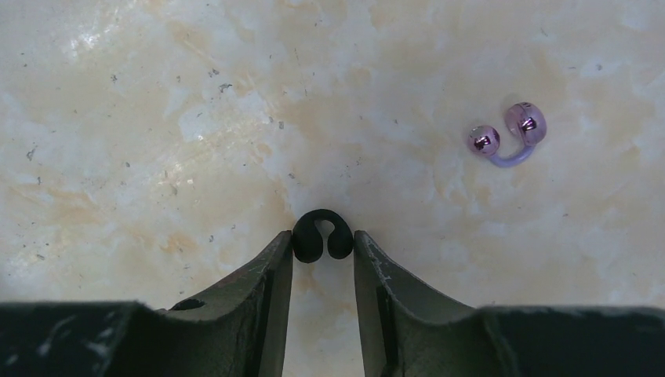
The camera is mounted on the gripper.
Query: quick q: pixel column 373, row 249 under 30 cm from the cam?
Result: Yes.
